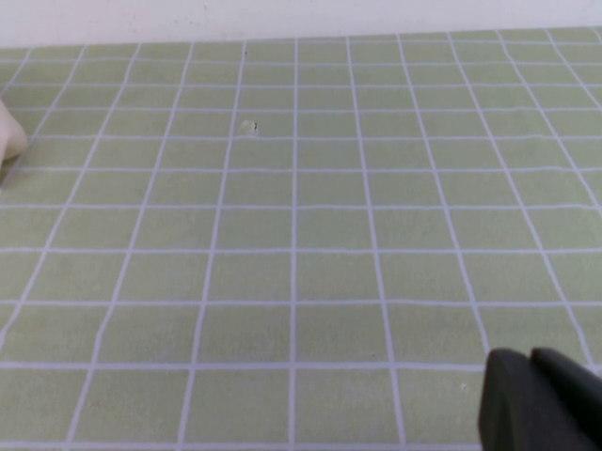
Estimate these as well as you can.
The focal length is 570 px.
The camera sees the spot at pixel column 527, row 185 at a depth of 41.3 cm.
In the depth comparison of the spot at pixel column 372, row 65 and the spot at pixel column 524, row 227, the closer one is the spot at pixel column 524, row 227.
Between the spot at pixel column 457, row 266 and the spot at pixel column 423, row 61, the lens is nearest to the spot at pixel column 457, row 266.
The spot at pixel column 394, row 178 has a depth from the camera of 41.7 cm.
